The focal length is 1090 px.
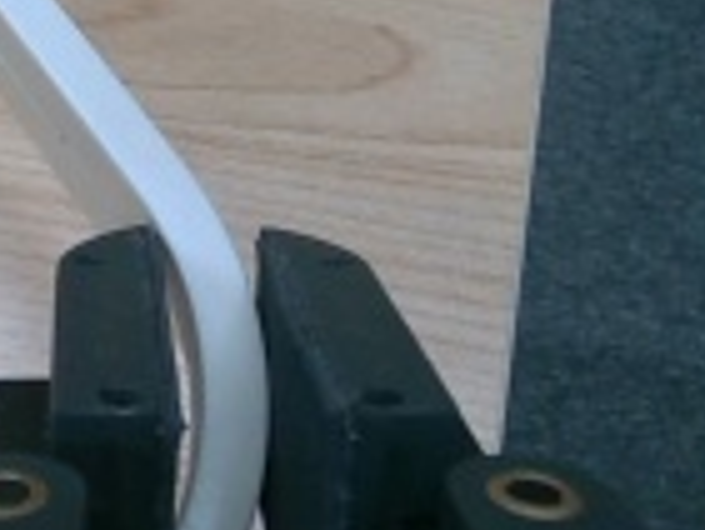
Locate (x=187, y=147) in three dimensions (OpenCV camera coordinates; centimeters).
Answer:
(-2.6, -1.9, 17.0)

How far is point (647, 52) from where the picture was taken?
95.6 centimetres

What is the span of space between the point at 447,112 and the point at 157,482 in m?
0.115

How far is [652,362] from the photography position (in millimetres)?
862

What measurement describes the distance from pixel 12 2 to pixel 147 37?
0.194 feet

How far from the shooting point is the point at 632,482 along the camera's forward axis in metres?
0.828

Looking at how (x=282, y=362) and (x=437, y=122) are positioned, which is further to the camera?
(x=437, y=122)

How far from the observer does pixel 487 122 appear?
0.594ft

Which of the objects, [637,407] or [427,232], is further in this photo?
[637,407]

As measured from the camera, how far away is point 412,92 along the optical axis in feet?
0.593

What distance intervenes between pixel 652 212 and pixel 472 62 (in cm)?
74.8

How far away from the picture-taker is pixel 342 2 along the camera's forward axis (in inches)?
7.27

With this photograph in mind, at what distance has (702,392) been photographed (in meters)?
0.861

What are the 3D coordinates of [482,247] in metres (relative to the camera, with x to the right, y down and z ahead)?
(0.018, -0.003, 0.173)

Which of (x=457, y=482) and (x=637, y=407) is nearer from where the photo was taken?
(x=457, y=482)

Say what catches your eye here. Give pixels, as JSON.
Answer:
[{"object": "curved handle", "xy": [52, 102]}]

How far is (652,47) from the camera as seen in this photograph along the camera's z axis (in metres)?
0.960
